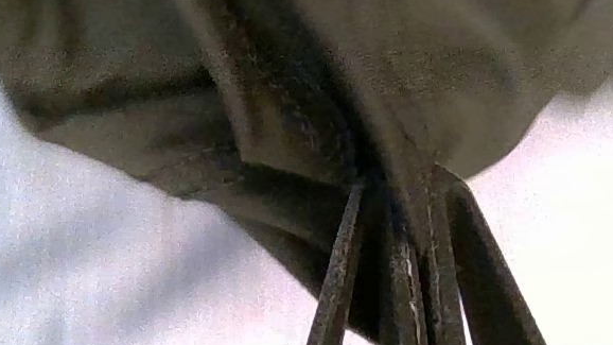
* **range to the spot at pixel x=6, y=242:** 20.1 cm
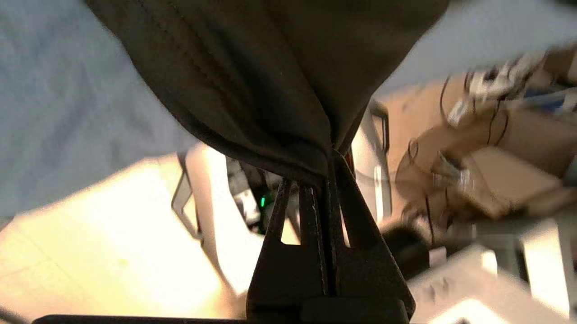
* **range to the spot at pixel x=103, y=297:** 99.4 cm
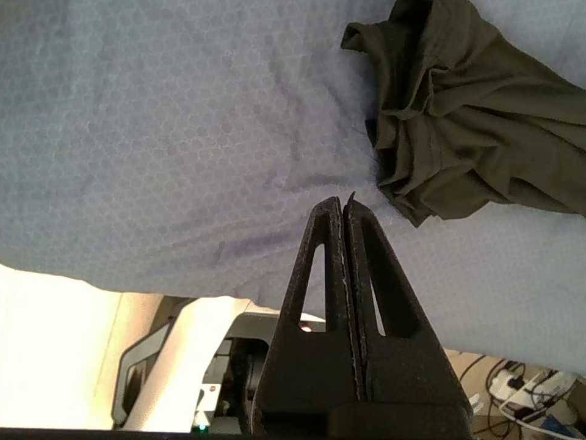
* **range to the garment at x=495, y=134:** 27.9 cm
